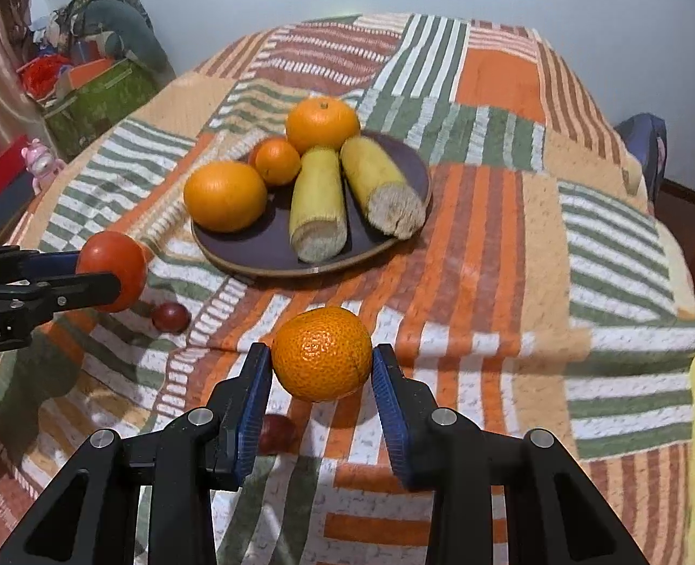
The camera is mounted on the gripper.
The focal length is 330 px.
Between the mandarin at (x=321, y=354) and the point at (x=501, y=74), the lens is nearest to the mandarin at (x=321, y=354).
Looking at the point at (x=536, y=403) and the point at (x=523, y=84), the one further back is the point at (x=523, y=84).
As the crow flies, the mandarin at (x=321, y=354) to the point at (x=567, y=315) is 157 mm.
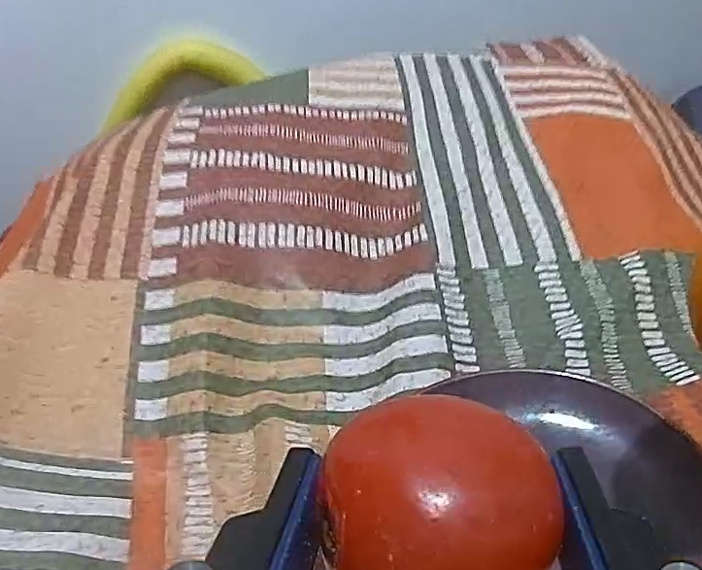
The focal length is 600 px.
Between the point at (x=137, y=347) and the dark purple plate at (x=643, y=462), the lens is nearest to the dark purple plate at (x=643, y=462).
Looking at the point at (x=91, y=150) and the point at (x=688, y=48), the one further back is the point at (x=688, y=48).
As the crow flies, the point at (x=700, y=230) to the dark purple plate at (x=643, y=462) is 238 mm.
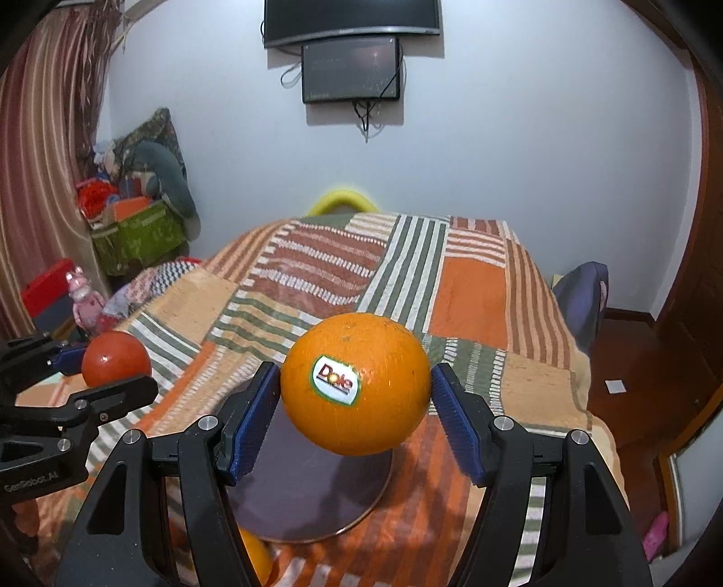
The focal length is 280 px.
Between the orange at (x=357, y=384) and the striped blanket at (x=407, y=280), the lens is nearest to the orange.
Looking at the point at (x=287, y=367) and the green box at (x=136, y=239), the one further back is the green box at (x=136, y=239).
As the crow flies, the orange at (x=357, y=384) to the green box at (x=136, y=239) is 1476 mm.
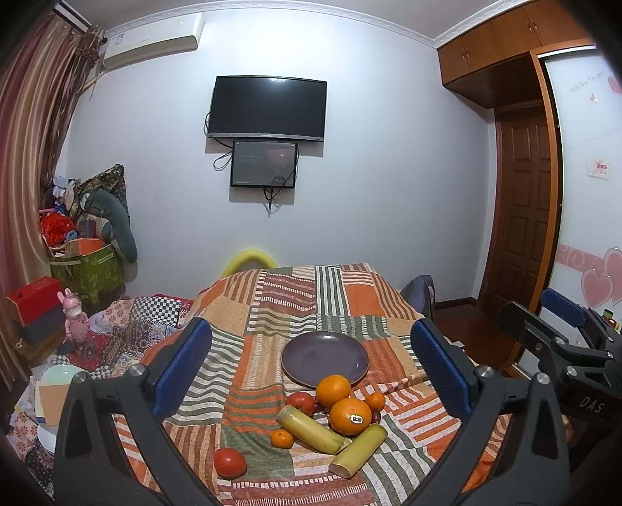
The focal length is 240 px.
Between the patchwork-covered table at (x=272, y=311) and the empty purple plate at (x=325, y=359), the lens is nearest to the empty purple plate.
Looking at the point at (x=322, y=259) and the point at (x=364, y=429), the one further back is the point at (x=322, y=259).
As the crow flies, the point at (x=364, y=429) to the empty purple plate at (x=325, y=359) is 225 mm.
